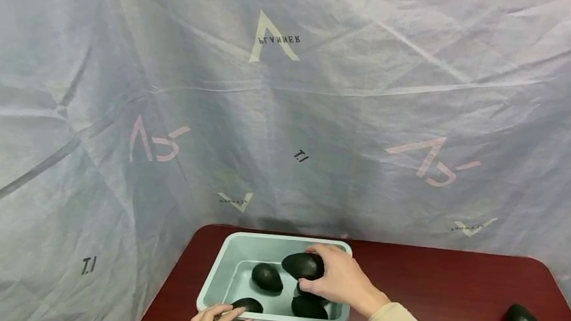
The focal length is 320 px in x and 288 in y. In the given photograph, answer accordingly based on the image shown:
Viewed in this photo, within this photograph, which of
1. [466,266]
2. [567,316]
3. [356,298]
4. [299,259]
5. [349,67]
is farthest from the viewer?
[466,266]

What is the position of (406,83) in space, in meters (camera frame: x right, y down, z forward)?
(0.201, -0.143, 0.518)

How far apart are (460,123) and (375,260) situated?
571mm

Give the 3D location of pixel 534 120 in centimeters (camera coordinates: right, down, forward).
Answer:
(45.4, -8.3, 53.3)

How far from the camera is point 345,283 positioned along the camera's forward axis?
0.474 meters

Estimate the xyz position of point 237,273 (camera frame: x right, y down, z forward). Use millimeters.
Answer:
(-121, 315, 800)

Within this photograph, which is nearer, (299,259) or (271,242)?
(299,259)

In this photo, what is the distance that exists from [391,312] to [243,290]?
441 millimetres

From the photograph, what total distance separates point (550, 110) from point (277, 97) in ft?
1.646

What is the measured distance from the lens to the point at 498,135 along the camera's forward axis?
559 mm

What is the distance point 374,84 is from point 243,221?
602 millimetres

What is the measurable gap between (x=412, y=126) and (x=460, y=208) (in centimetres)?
30.8

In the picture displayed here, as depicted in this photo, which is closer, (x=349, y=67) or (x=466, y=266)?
(x=349, y=67)

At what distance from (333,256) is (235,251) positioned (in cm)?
31.5

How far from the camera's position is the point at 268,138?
0.709 meters

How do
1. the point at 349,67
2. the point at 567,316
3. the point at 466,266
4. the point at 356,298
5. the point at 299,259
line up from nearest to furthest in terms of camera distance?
the point at 356,298 → the point at 349,67 → the point at 299,259 → the point at 567,316 → the point at 466,266

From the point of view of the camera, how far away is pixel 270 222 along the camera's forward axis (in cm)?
91.9

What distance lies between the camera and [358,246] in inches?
38.23

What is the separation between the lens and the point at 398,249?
0.939 m

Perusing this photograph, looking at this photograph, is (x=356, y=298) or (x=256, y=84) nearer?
(x=356, y=298)

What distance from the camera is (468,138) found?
0.565 m

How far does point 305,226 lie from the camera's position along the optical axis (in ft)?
2.921

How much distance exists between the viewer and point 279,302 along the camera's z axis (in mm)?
762
